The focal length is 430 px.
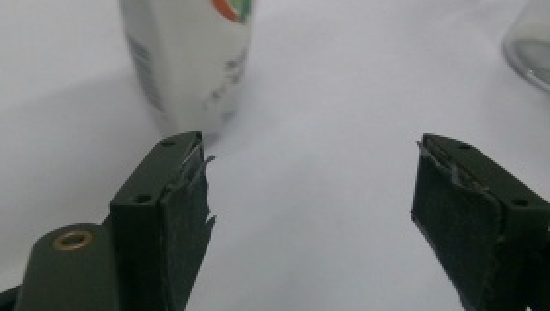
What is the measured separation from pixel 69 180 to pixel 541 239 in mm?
168

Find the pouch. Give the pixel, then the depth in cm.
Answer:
(188,24), 15.6 cm

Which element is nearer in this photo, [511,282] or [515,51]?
[511,282]

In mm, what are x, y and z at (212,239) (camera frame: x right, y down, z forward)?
(-25, 34, 170)

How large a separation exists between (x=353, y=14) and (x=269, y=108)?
11.1 cm

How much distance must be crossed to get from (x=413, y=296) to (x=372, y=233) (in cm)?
3.1

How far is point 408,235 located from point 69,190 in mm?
145

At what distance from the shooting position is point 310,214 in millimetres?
184

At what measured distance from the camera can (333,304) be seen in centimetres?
16.0

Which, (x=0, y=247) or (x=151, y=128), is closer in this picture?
(x=0, y=247)

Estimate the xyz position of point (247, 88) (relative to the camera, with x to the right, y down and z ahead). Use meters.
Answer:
(-0.014, -0.035, 0.227)

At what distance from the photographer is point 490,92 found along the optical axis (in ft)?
0.848

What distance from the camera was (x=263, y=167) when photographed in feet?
0.645

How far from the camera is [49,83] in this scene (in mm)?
210

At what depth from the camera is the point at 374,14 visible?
11.53 inches

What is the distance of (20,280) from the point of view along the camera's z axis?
14.9cm

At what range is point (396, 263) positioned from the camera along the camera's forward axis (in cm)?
17.5
